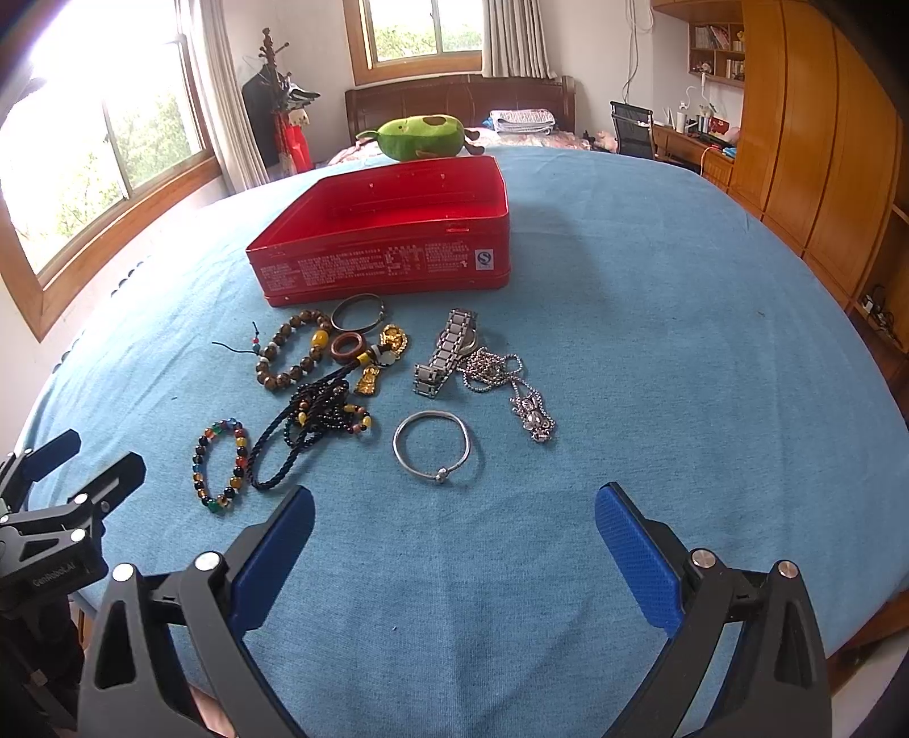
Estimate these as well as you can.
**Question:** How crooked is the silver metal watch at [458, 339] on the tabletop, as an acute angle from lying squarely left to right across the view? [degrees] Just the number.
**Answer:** 62

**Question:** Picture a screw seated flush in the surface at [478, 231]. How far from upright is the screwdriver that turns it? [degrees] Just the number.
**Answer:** 88

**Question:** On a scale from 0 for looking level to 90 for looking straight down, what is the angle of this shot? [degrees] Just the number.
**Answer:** 48

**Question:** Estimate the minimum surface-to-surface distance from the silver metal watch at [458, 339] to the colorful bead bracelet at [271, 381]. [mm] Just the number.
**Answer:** 85

